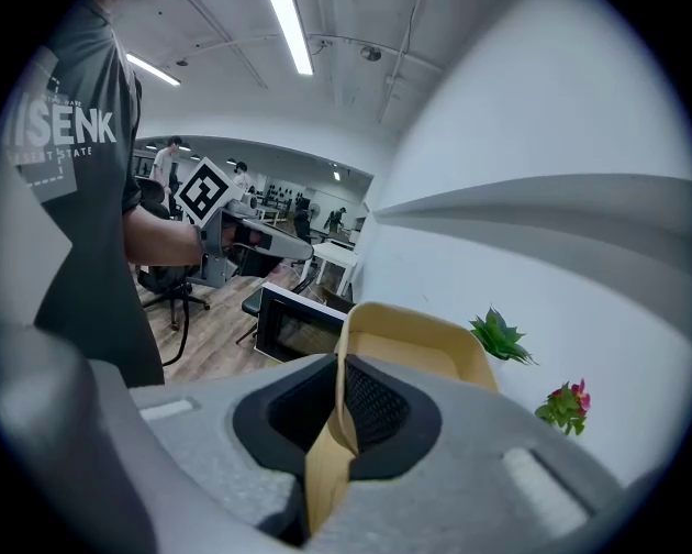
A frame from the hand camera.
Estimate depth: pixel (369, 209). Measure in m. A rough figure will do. The camera is 2.77 m from pixel (369, 209).
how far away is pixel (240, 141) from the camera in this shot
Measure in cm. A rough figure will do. Pixel (240, 141) sits about 240 cm away.
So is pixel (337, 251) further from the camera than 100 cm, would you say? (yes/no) Yes
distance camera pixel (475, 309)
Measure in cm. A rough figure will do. Depth: 50 cm.
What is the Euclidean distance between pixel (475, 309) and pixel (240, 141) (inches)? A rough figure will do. approx 167 in
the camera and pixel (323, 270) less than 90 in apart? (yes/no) No
